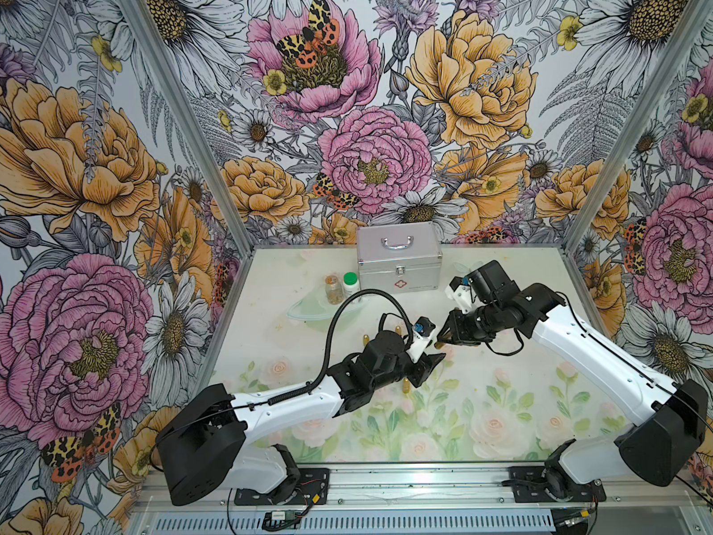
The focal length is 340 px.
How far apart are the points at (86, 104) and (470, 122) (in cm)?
83.9
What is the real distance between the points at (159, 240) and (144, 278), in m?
0.104
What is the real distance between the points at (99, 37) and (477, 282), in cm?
86.0
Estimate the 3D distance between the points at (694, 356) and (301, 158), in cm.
111.9
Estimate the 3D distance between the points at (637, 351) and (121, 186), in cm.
132.2
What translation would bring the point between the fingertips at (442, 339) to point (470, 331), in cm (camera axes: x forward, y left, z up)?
-9.7, -4.3, 3.5
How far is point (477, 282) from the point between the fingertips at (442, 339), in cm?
19.8
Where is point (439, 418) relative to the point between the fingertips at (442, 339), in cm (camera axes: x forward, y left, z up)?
8.4, -0.4, -21.4
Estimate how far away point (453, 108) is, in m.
0.905
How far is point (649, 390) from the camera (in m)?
0.433
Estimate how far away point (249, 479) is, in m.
0.561
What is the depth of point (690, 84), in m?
0.769
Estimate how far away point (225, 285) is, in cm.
113.3
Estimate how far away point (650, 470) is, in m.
0.442
